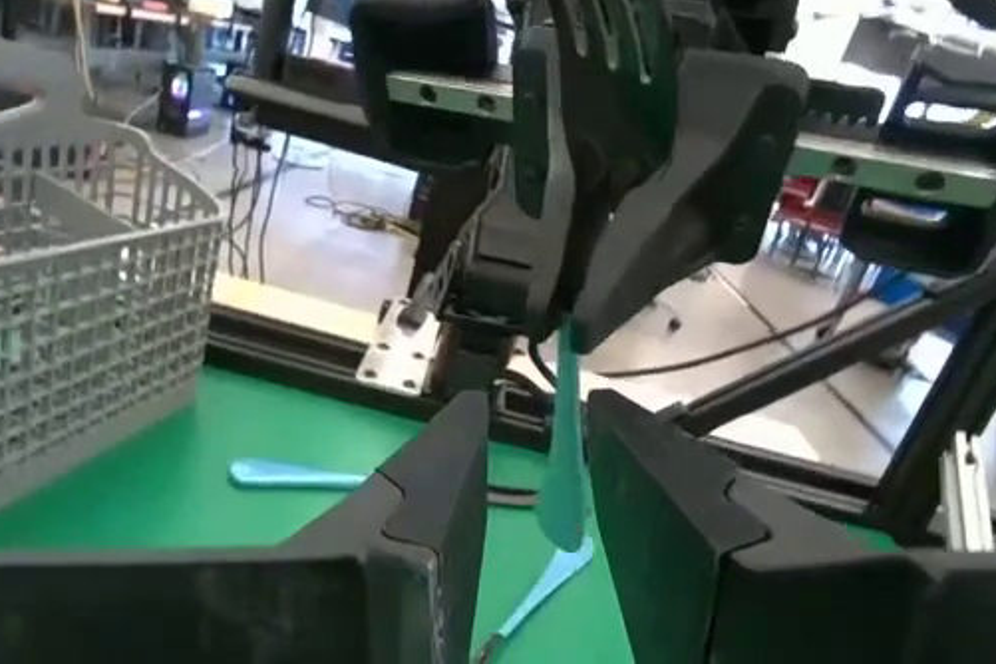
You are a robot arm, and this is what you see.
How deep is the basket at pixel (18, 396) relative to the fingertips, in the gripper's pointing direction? 0.169 meters
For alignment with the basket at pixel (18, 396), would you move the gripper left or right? Left
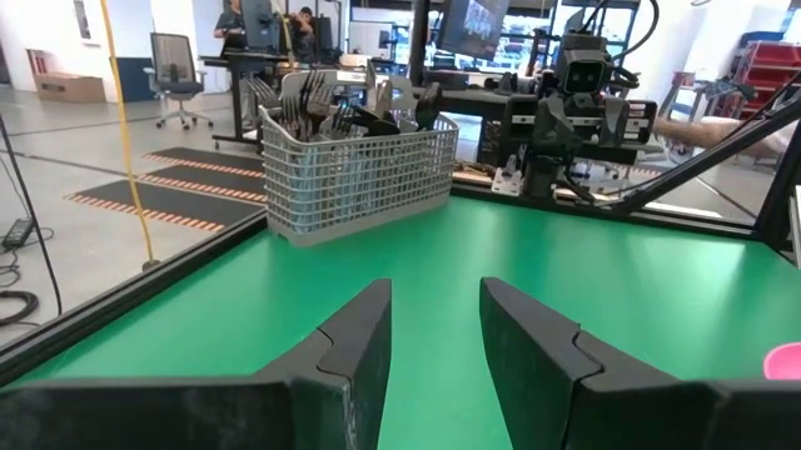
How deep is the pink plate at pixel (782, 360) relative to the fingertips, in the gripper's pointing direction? 0.178 meters
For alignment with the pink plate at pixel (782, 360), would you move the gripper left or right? Right
